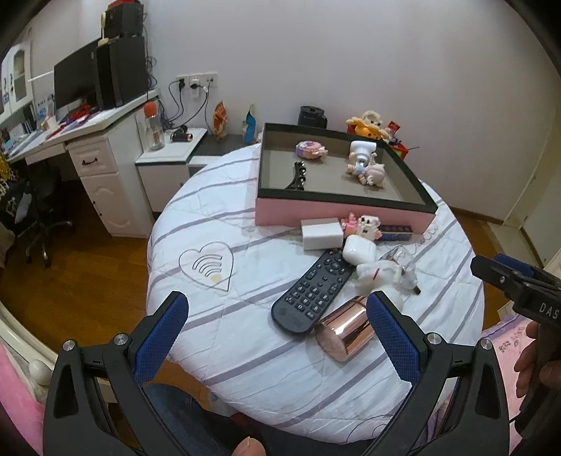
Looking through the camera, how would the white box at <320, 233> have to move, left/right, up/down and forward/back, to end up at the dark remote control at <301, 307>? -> Left by 2.9cm, then down by 7.1cm, then back by 5.5cm.
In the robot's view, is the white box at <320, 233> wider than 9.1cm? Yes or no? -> No.
